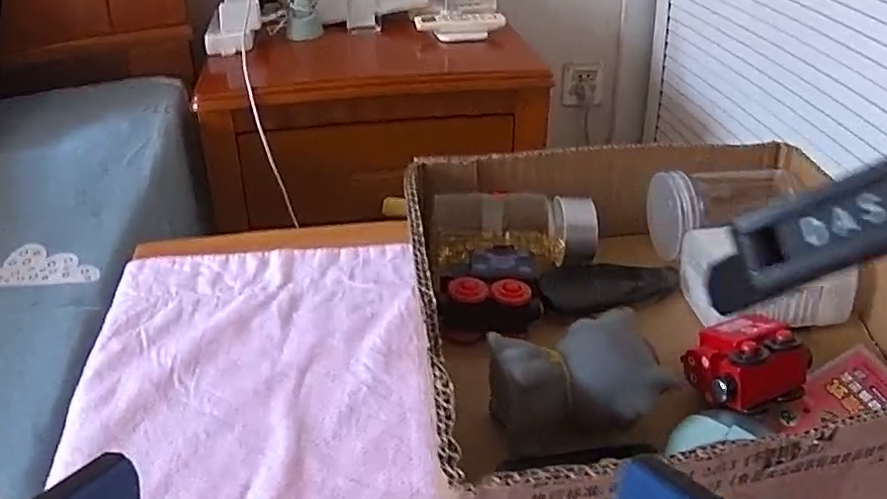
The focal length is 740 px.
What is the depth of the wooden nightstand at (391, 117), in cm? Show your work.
Actual size: about 47.7 cm
Opposite edges: (202, 147), (551, 92)
Apparent size = sqrt((551 - 202)^2 + (147 - 92)^2) = 353 px
Depth = focal length * actual size / apparent size = 740 * 47.7 / 353 = 100.0 cm
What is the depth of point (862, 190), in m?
0.15
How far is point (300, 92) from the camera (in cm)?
92.1
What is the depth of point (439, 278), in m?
0.39
